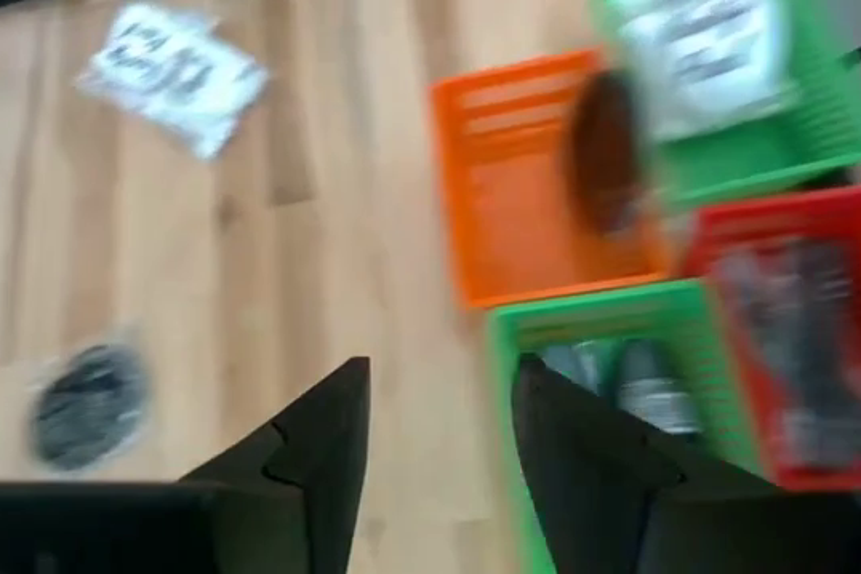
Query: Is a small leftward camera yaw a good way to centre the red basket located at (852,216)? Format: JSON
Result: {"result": "no"}
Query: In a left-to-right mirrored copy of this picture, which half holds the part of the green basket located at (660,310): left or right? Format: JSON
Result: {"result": "left"}
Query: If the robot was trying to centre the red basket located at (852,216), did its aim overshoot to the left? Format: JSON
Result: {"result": "yes"}
